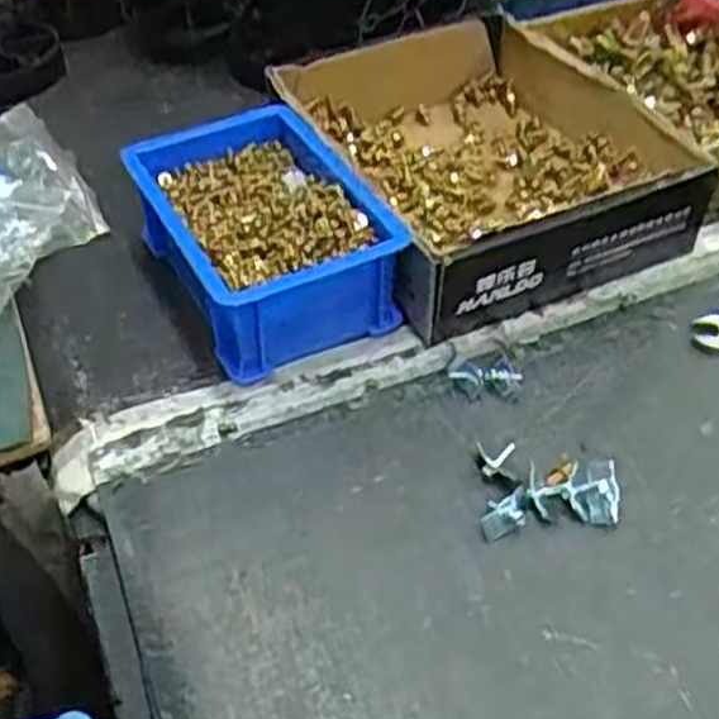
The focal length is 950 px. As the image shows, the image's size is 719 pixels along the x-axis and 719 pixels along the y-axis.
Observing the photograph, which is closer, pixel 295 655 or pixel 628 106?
pixel 295 655

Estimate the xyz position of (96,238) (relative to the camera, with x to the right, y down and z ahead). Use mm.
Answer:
(-141, -65, 505)

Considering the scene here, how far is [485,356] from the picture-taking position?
1.495 feet

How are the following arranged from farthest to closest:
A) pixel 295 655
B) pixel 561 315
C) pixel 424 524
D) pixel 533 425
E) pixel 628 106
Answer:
pixel 628 106 > pixel 561 315 > pixel 533 425 > pixel 424 524 > pixel 295 655

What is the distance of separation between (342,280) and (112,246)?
15.2 centimetres

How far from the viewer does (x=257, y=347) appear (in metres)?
0.432

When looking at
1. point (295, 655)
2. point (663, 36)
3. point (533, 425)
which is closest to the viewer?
point (295, 655)

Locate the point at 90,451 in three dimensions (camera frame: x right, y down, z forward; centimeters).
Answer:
(-11.6, 4.0, 40.6)

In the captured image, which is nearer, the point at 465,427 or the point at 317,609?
the point at 317,609

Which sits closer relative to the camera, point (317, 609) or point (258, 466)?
point (317, 609)

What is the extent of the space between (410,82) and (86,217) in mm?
235

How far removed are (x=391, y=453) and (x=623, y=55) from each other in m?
0.372

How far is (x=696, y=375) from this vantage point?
453 mm

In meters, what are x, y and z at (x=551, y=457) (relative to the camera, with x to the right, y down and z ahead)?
(0.082, 0.042, 0.410)

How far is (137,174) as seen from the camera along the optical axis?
47.5 cm

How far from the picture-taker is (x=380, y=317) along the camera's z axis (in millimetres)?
463

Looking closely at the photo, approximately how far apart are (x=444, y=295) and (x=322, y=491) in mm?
111

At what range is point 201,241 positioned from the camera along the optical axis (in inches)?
17.50

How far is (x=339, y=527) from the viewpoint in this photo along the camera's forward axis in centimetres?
38.0

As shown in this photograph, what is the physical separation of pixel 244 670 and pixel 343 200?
0.756 ft

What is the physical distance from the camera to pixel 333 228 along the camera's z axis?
455 millimetres

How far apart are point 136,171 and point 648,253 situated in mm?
267

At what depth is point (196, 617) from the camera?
1.140 ft
